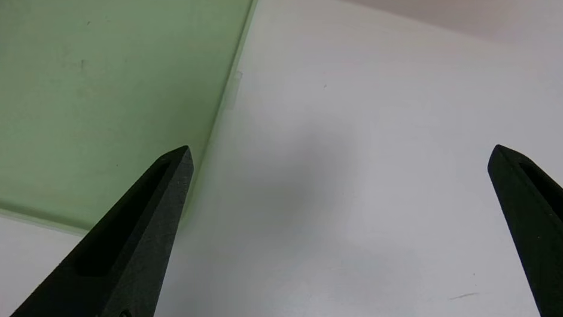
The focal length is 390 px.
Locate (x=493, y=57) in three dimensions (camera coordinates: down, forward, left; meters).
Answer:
(-0.084, 0.315, -0.177)

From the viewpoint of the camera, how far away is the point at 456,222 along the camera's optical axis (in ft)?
0.905

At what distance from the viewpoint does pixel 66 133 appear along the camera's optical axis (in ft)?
0.912

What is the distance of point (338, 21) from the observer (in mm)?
315

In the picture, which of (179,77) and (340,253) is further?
(179,77)

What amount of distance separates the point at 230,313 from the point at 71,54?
216 millimetres

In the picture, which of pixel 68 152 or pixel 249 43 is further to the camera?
pixel 249 43

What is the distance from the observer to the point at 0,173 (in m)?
0.269

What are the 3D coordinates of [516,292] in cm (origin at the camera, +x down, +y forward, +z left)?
(9.6, 26.4, -16.9)

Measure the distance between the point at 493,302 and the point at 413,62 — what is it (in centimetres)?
19.1

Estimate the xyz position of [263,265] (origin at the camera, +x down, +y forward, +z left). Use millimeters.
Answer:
(73, 262, 12)

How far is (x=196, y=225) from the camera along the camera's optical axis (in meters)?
0.267

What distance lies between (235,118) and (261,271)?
110mm

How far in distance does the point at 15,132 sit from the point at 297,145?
0.193 metres

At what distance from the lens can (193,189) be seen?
10.77 inches

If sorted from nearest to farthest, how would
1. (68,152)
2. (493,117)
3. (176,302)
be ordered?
(176,302), (68,152), (493,117)

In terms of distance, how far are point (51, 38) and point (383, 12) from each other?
25.5 cm

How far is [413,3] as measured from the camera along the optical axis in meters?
0.324

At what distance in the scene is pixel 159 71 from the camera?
29.4 cm

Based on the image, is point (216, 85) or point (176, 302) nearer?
point (176, 302)

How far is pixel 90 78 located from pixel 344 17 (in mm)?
199

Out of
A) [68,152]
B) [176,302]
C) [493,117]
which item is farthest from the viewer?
[493,117]

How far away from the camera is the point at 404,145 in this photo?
0.290 meters
